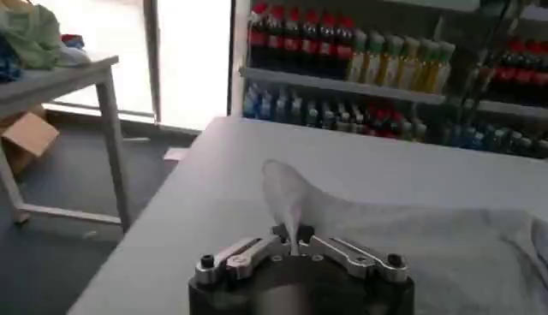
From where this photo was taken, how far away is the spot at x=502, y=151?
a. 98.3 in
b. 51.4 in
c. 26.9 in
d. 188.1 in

b

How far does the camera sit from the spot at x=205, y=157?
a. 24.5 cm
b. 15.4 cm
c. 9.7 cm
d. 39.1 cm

d

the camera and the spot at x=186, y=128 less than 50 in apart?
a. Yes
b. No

b

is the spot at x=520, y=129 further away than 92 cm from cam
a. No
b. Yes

b

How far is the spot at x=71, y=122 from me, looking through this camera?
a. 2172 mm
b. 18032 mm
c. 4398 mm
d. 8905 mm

a

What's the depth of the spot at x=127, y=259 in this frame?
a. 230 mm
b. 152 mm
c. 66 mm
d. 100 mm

a

